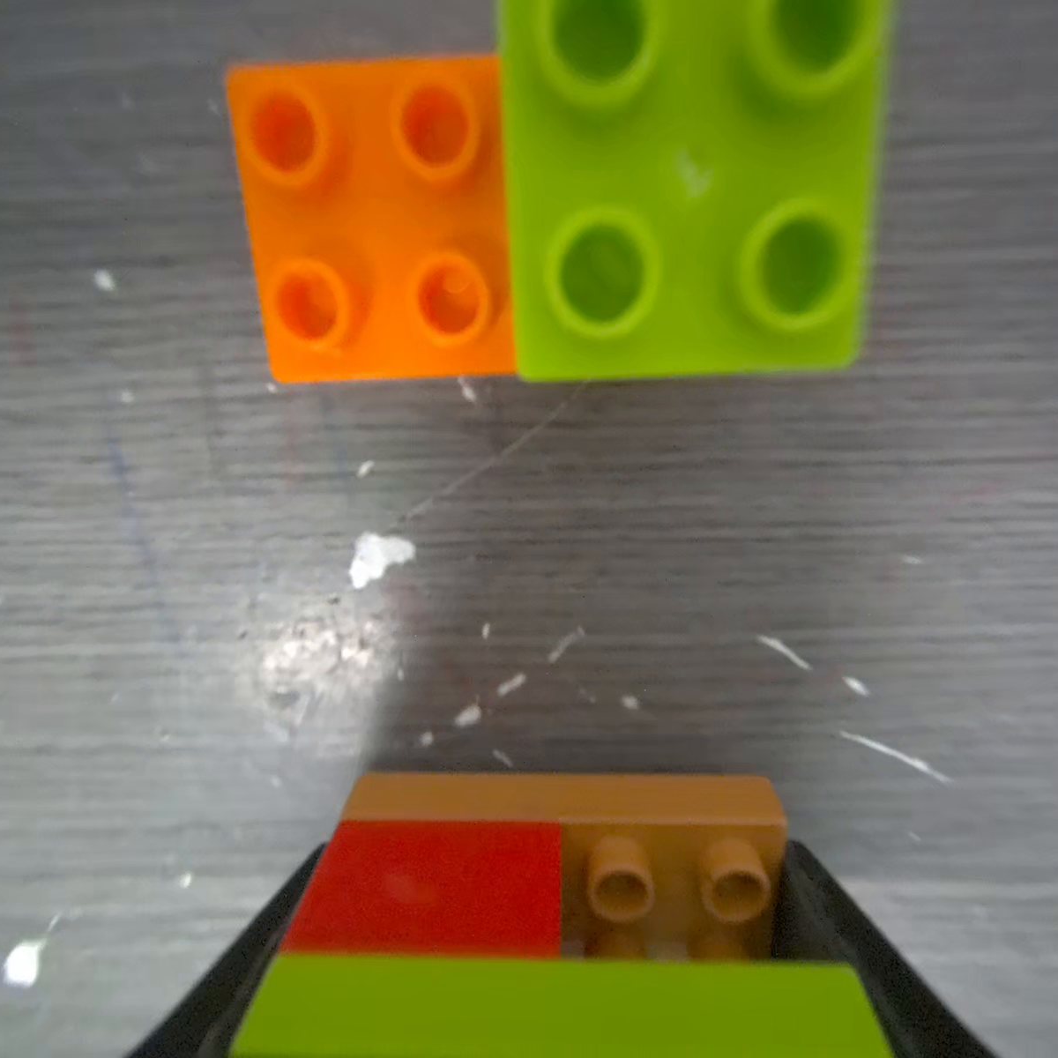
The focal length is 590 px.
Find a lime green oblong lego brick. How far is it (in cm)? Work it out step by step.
Location: (333, 1008)
Edge pixels: (250, 1006), (869, 1006)
Span in pixels = 869 − 250 = 619 px
True span ≈ 6.3 cm
Distance from the camera = focal length × true span ÷ span in pixels = 590 × 6.3 ÷ 619 = 6.0 cm
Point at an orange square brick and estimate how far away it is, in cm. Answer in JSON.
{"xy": [368, 145], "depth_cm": 6.3}
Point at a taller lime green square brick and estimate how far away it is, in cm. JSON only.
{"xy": [633, 295], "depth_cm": 4.9}
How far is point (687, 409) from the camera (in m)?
0.083
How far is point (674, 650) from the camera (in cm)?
9.3
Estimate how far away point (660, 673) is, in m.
0.094
